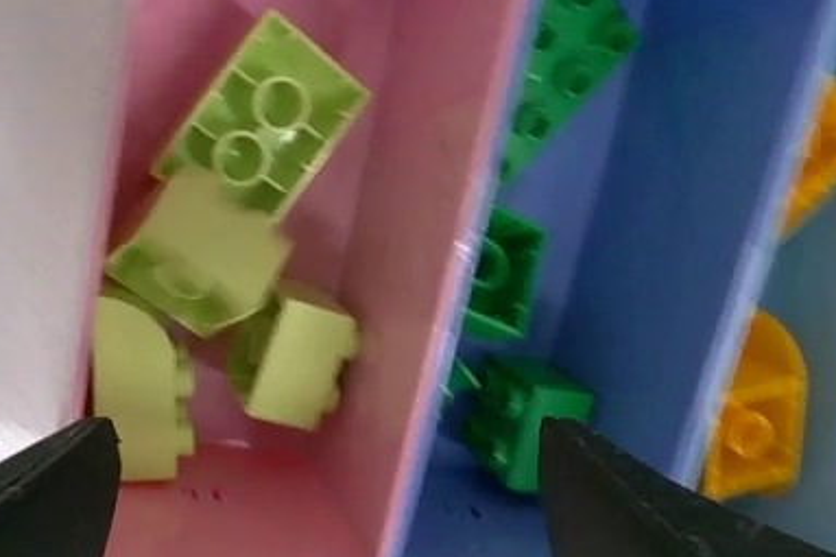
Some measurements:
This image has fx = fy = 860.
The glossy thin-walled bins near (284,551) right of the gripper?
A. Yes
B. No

B

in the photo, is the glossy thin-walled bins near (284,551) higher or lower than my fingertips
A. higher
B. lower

B

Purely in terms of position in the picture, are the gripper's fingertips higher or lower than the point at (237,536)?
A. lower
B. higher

B

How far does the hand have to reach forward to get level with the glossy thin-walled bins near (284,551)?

6 millimeters

